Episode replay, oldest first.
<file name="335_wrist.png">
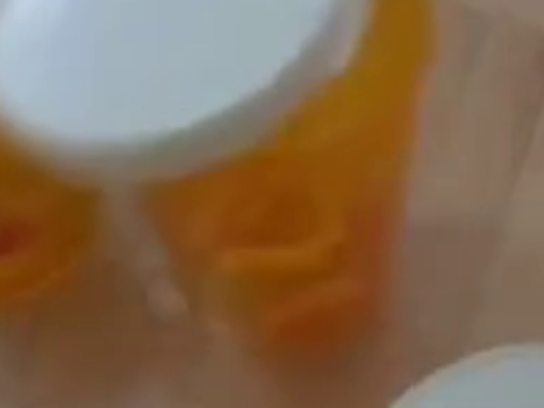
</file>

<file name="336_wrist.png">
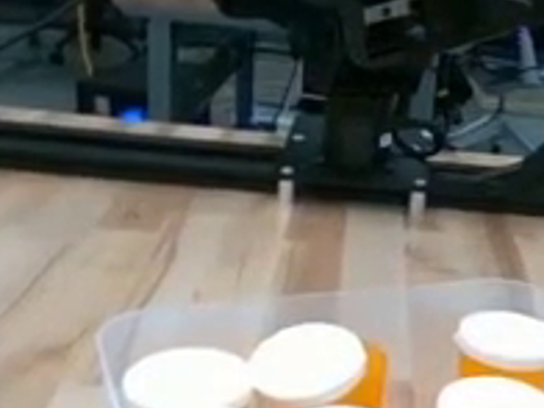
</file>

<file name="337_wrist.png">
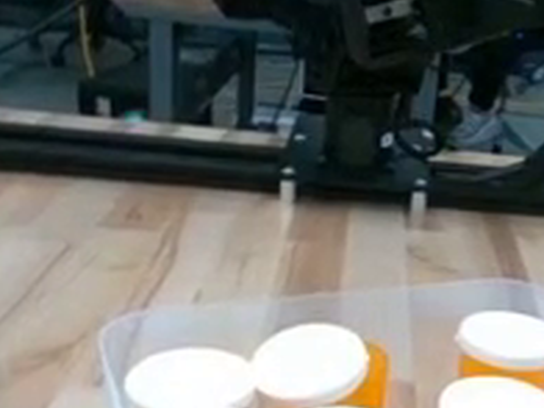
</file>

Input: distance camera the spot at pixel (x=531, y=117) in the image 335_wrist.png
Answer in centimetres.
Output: about 19.2 cm
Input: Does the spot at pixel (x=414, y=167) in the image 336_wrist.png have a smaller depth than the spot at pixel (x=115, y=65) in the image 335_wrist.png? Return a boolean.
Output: false
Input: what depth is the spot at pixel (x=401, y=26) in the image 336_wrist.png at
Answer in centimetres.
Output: about 57.6 cm
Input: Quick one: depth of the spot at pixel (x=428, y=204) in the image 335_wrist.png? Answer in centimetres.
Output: about 18.3 cm
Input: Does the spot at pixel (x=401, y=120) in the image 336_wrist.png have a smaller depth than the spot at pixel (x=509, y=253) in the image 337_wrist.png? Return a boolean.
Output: false
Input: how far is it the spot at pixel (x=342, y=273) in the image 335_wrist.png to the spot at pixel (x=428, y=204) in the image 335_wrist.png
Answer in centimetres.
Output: about 4.6 cm
